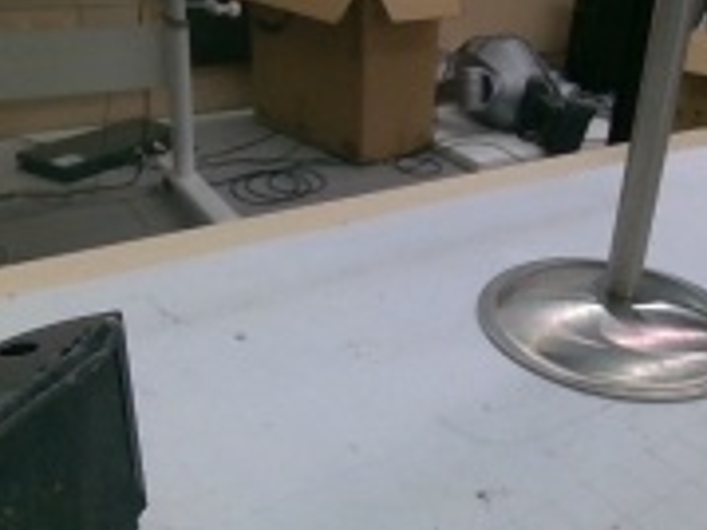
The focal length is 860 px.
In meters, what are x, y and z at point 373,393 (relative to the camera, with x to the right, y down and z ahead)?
(0.010, 0.058, 0.390)

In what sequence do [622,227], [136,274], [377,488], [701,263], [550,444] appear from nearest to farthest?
[377,488], [550,444], [622,227], [136,274], [701,263]

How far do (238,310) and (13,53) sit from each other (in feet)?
5.57

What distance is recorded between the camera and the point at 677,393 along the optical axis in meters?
0.39

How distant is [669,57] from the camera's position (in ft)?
1.25

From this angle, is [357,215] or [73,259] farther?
[357,215]

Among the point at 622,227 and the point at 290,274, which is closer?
the point at 622,227

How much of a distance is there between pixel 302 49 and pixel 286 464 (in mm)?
2267

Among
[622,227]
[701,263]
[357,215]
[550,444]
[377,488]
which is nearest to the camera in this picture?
[377,488]

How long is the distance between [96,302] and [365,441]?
177mm

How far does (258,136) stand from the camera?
2.65 m

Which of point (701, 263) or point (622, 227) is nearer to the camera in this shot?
point (622, 227)

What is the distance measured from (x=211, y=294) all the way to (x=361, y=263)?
0.09 metres

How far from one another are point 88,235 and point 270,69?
88.5cm

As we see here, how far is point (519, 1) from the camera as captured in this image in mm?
3203

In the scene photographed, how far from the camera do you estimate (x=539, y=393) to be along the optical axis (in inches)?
15.40

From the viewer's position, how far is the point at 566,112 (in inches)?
97.86

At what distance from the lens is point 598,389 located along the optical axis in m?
0.39

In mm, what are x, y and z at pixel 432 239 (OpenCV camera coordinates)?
(51, -16, 542)

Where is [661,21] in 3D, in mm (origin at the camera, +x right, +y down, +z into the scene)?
(140, -110, 379)

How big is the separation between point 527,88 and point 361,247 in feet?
7.25

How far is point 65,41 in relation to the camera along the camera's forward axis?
1.97 meters

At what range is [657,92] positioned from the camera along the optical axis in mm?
390
